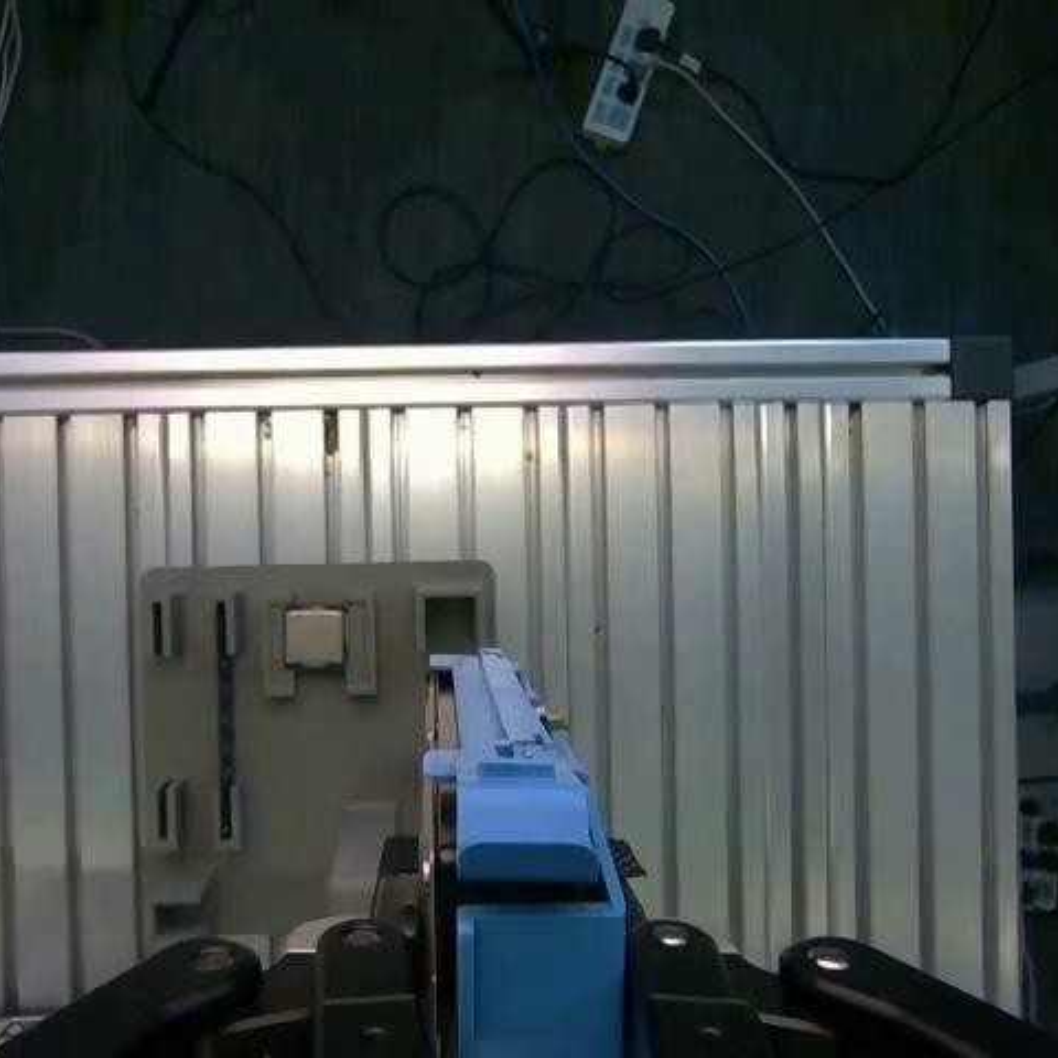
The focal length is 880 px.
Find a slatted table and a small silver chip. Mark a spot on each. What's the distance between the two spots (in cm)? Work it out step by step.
Slatted table: at (801, 662), depth ≈ 53.1 cm
Small silver chip: at (316, 642), depth ≈ 50.2 cm
Offset across the image ≈ 29.1 cm
Depth offset = 53.1 - 50.2 = 2.9 cm
Distance = sqrt(offset across the image^2 + depth offset^2) = sqrt(29.1^2 + 2.9^2) = 29.2 cm
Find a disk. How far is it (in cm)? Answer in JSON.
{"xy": [505, 858], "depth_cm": 11.3}
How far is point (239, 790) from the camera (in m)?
0.501
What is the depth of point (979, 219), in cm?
139.9
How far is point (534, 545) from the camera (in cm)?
52.9
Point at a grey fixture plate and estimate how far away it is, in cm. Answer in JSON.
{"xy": [206, 726], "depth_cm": 51.3}
